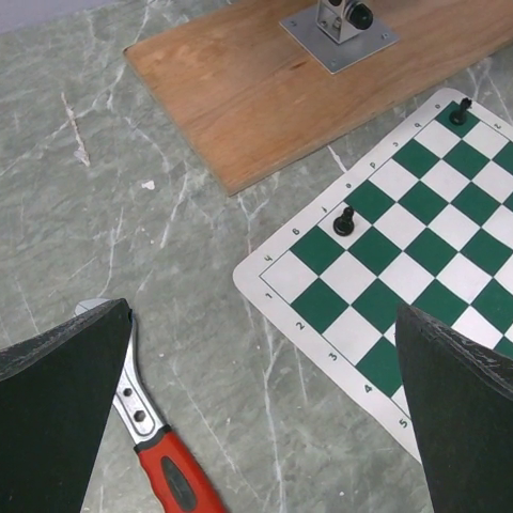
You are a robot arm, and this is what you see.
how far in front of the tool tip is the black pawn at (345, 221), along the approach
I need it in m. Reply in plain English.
In the pointing direction, the distance still to close between the jaws and the black pawn at (345, 221) is 0.212 m.
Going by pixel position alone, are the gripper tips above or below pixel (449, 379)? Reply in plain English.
In the photo, the gripper tips are above pixel (449, 379).
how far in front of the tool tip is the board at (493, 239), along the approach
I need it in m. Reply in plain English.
In the pointing direction, the distance still to close between the jaws and the board at (493, 239) is 0.206 m.
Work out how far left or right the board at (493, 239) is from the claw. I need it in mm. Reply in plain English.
Compared with the fingertips, the board at (493, 239) sits off to the side by 203 mm right.
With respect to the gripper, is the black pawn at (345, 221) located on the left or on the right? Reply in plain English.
Relative to the gripper, the black pawn at (345, 221) is on the right.
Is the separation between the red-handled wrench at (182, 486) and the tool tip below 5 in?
no
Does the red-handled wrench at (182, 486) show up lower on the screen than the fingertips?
Yes.
